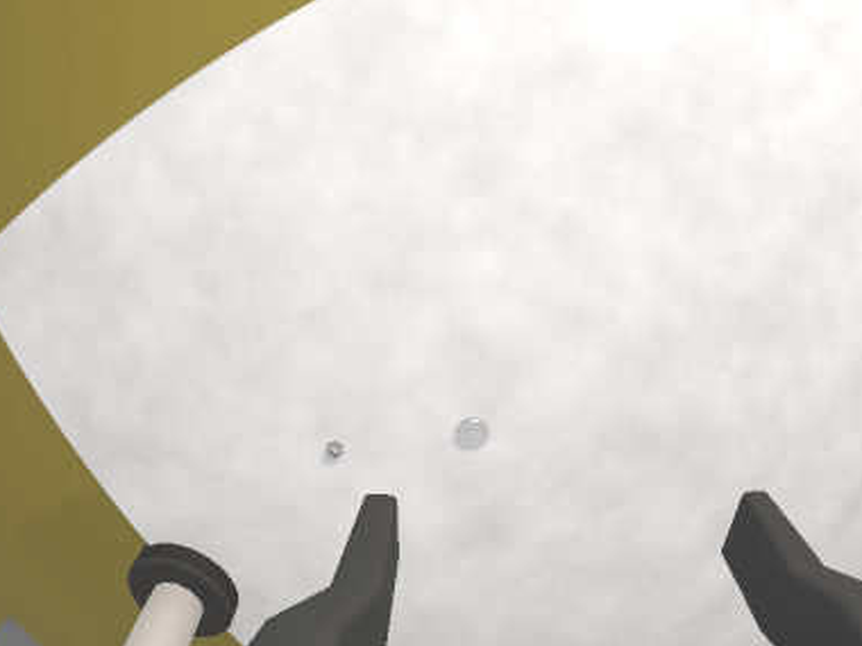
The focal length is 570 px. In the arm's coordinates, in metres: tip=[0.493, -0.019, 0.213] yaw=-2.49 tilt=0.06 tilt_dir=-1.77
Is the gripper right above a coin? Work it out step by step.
Coin: at (472, 434)
Spot straight below the gripper: (482, 262)
Gap right in the image ≈ -0.001 m
Gap up in the image ≈ -0.106 m
Image right, in the arm's axes = (cos(yaw), sin(yaw)) = (cos(-2.49), sin(-2.49)) = (-0.795, -0.606)
Image up, in the arm's axes = (-sin(yaw), cos(yaw)) = (0.606, -0.795)
Move = gap right × image right + gap up × image up = -0.001 × (-0.795, -0.606) + (-0.106) × (0.606, -0.795) = (-0.063, 0.085) m
Target = tip + move = (0.493, -0.019) + (-0.063, 0.085) = (0.430, 0.066) m
Length of the move = √((-0.063)² + 0.085²) = 0.106 m
Lined up (within 0.02 m)? 0.106 ≥ 0.02, so no
